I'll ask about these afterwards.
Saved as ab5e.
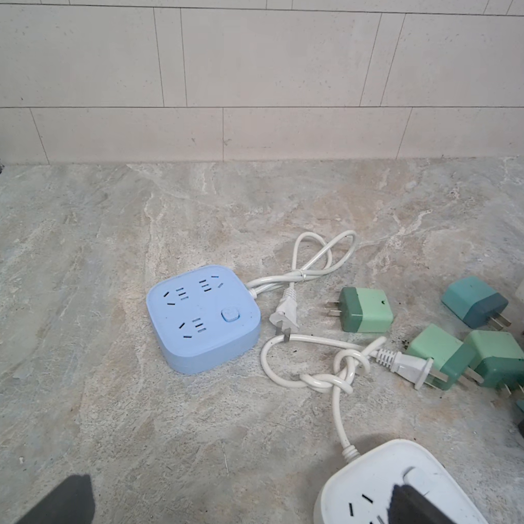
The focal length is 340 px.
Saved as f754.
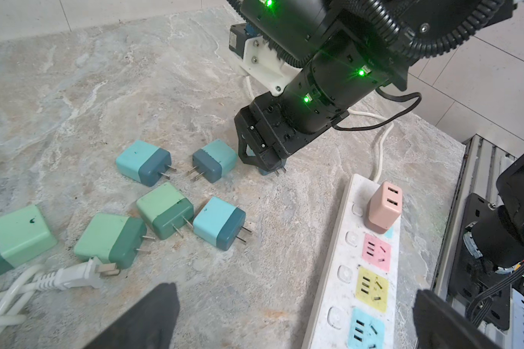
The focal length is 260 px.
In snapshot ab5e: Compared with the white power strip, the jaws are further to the left in the image.
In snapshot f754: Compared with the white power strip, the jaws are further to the left in the image.
